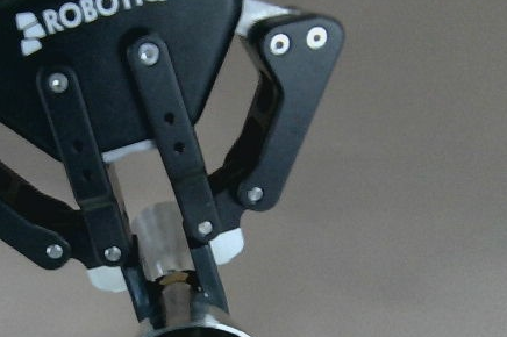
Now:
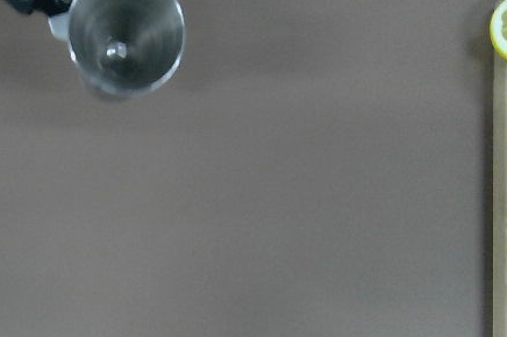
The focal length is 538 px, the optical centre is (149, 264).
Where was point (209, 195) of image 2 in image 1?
[290, 225]
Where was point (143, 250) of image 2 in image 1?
hidden
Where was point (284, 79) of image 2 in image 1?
[411, 65]
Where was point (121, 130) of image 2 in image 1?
hidden
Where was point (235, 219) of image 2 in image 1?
[323, 258]
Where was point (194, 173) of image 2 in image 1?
hidden
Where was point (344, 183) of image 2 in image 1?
[482, 218]
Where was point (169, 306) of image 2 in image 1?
out of view
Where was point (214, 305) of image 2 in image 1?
out of view
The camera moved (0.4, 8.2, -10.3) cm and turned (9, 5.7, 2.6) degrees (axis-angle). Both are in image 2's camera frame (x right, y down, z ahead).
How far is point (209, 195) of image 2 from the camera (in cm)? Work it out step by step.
Match in image 1: (290, 225)
Lens distortion: small
Corrected for the turn = (290, 225) rotated by (-9, -5.7, -2.6) degrees = (234, 305)
Shift in y = 305 − 195 = 110 px
Pixels from centre = 305 − 264 = 41 px
Depth = (focal length × move down − pixels from centre × move ahead) ÷ shift = (538 × 8.2 − 41 × (-10.3)) ÷ 110 = (4411.6 − (-422.3)) ÷ 110 = 4833.9 ÷ 110 = 43.9 cm
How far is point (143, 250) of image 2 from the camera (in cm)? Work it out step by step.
Match in image 1: hidden, so can't triangulate
Depth ≈ 44.4 cm
